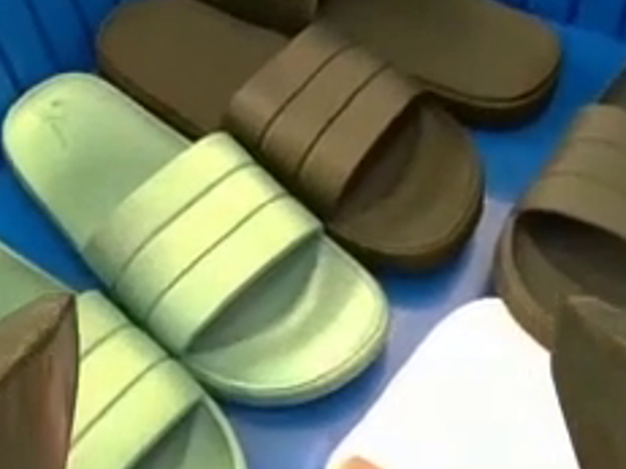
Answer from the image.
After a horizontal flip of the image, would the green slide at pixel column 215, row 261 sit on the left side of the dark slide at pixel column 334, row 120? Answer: no
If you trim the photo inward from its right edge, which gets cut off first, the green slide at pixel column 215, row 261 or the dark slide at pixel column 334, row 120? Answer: the dark slide
